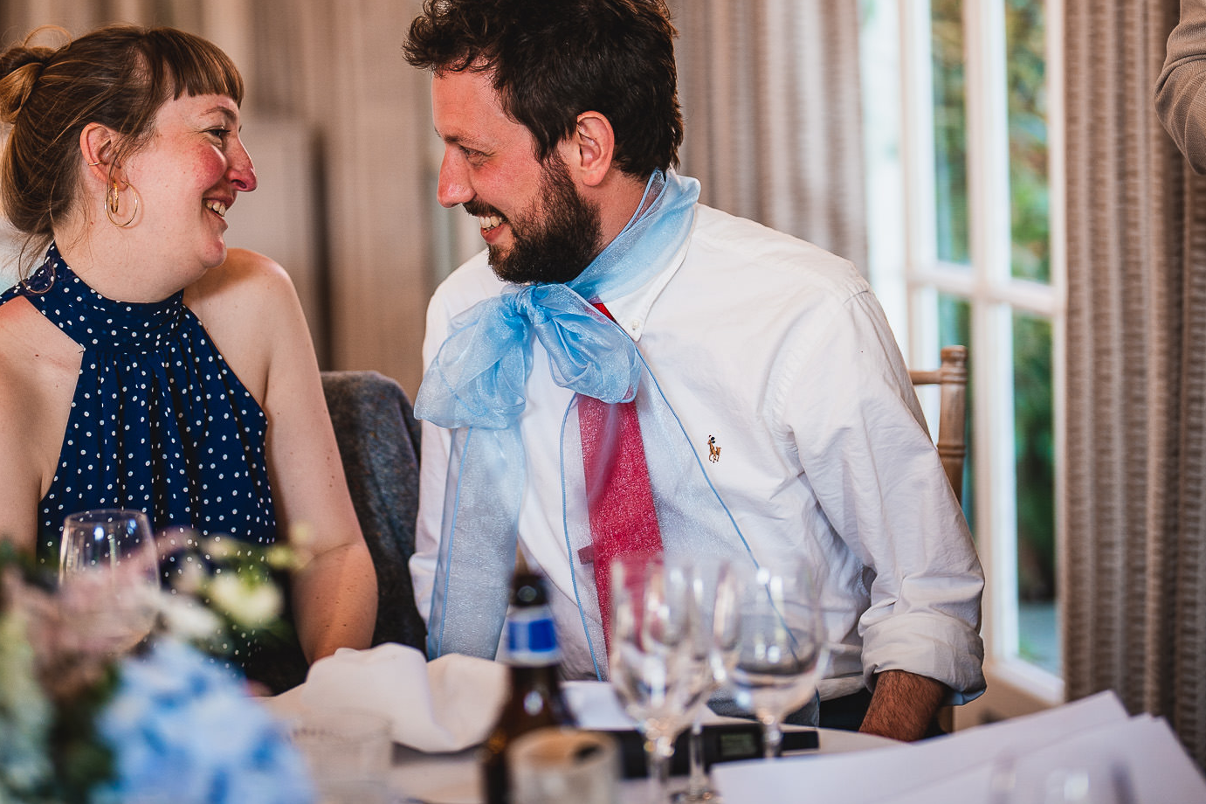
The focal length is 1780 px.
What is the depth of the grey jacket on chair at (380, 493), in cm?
218.0
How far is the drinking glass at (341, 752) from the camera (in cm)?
114.9
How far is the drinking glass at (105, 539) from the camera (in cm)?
145.0
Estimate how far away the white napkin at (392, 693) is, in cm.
143.8
